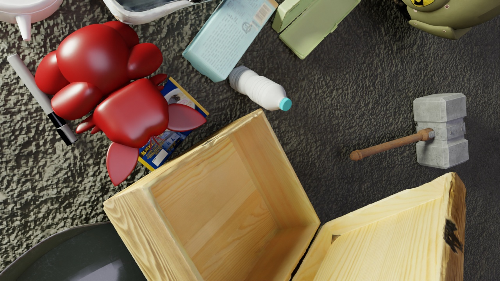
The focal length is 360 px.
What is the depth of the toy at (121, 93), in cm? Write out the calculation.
Opposite edges: (46, 54), (131, 173)
Actual span ≈ 20.1 cm
Span in the image = sqrt((131 - 46)^2 + (173 - 54)^2) = 146 px
Distance from the camera = focal length * actual span / span in the image = 360 * 20.1 / 146 = 49.6 cm
